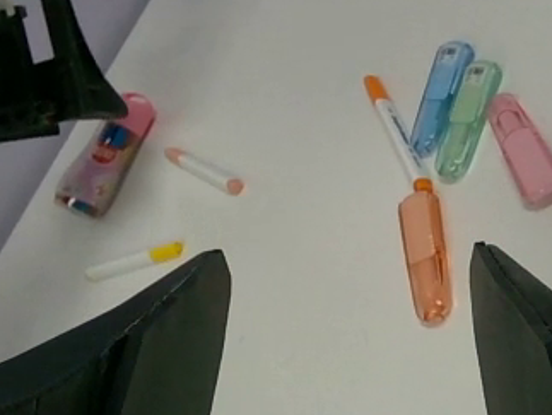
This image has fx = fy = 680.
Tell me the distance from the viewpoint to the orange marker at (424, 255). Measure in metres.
About 0.396 m.
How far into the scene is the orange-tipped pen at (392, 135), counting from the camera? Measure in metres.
About 0.463 m.
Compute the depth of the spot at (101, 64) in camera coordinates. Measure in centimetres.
About 85.9 cm.
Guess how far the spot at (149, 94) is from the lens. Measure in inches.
About 29.2 in.
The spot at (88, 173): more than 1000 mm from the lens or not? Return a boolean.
False
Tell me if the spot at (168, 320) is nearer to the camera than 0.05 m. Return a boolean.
False
